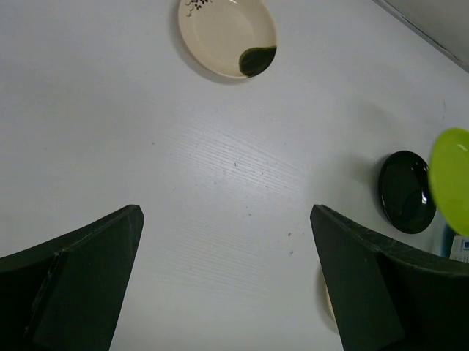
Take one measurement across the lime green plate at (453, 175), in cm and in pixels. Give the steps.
Real span ≈ 12.6 cm
Edge pixels: (448, 129), (448, 224)
Apparent span = 224 − 129 = 95 px
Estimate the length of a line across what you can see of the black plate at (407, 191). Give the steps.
Real span ≈ 14.5 cm
Edge pixels: (397, 152), (413, 233)
Apparent span = √((413 − 397)² + (233 − 152)²) = 83 px
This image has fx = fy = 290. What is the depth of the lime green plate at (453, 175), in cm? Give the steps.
Distance from the camera = focal length × real span / apparent span = 290 × 12.6 / 95 = 38.5 cm
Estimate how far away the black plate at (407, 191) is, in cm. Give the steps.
Distance from the camera = focal length × real span / apparent span = 290 × 14.5 / 83 = 50.7 cm
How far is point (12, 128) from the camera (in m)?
0.302
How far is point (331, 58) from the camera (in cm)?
49.1
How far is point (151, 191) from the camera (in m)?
0.351
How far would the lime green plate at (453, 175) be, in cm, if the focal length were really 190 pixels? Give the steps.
Distance from the camera = focal length × real span / apparent span = 190 × 12.6 / 95 = 25.2 cm
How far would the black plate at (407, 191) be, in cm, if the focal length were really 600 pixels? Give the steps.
Distance from the camera = focal length × real span / apparent span = 600 × 14.5 / 83 = 104.8 cm
